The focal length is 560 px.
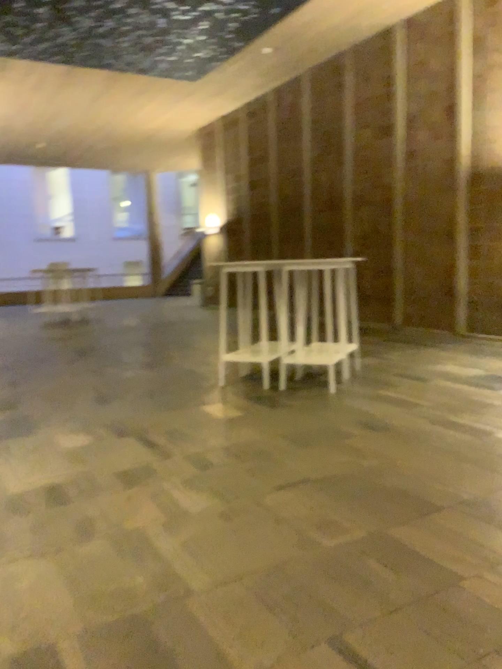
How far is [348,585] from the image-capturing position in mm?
2023

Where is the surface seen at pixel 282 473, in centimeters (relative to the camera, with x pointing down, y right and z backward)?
(81, 18, -312)

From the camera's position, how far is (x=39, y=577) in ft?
6.98

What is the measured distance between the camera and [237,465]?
3254 mm

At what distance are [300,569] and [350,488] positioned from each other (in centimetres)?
81

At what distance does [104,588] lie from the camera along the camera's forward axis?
2.05 meters

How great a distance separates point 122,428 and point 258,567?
2.06 meters

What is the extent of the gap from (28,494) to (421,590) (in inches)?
78.6

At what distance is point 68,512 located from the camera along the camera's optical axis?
270 centimetres

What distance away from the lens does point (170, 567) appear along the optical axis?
85.8 inches

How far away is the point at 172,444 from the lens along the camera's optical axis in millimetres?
3646

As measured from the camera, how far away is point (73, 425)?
4059mm

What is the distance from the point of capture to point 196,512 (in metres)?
2.66

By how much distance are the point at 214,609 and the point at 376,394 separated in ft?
10.3

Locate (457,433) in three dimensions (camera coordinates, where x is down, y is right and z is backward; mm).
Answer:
(702, 1366, -3699)

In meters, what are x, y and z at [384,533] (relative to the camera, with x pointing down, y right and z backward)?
(0.88, 0.57, -2.40)
